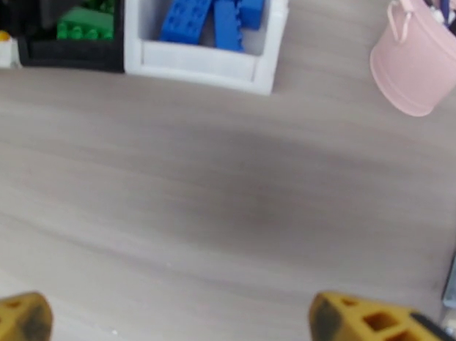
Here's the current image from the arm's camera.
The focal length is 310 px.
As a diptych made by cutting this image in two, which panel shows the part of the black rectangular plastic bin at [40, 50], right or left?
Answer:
left
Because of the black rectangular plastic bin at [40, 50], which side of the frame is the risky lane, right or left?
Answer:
left
